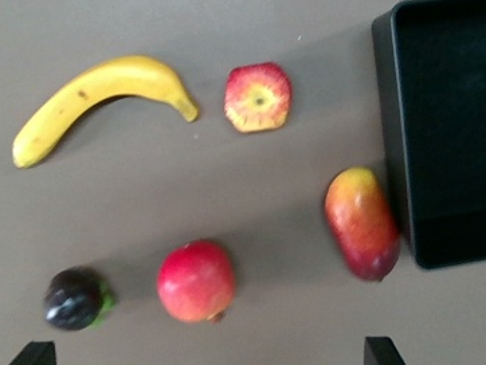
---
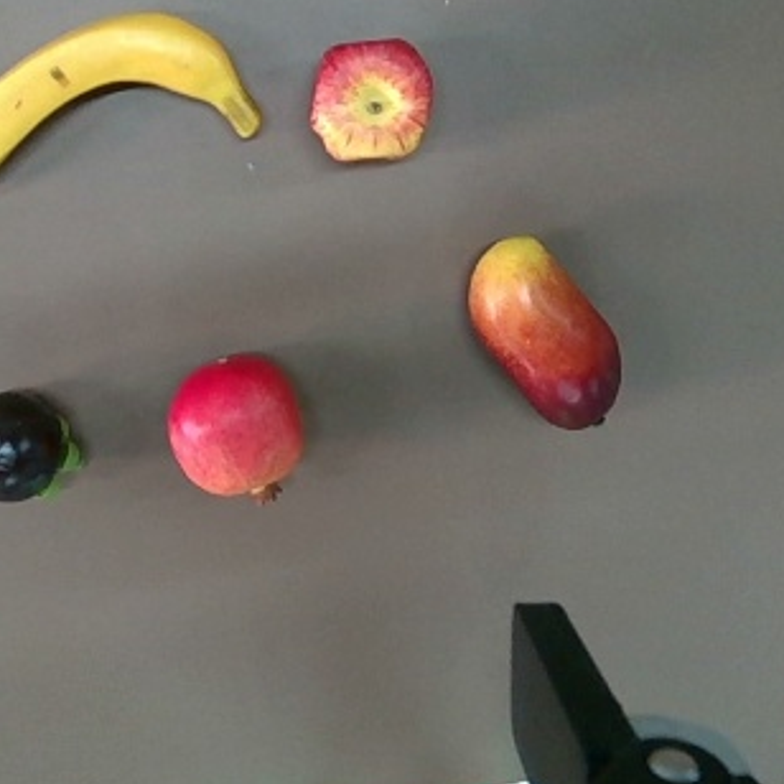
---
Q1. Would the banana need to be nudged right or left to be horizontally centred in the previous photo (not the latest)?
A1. right

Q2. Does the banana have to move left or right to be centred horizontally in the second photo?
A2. right

